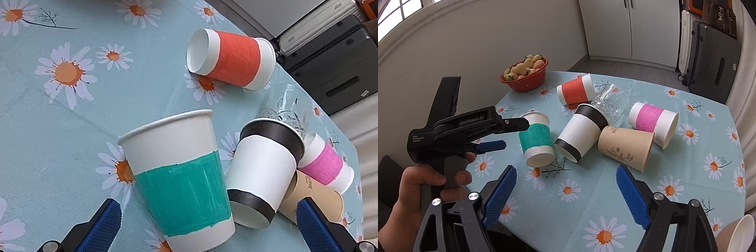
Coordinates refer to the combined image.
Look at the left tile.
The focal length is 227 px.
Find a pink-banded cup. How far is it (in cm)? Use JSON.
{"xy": [325, 163], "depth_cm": 28.6}
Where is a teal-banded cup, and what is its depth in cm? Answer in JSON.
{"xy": [184, 187], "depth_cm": 13.8}
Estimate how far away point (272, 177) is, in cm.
19.3
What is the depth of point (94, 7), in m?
0.209
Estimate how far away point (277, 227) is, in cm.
25.8
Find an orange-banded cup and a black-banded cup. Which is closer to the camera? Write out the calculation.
Orange-banded cup: at (232, 60), depth ~ 24.0 cm
Black-banded cup: at (265, 176), depth ~ 19.1 cm
Comparison: 19.1 < 24.0
Closer to the camera: black-banded cup
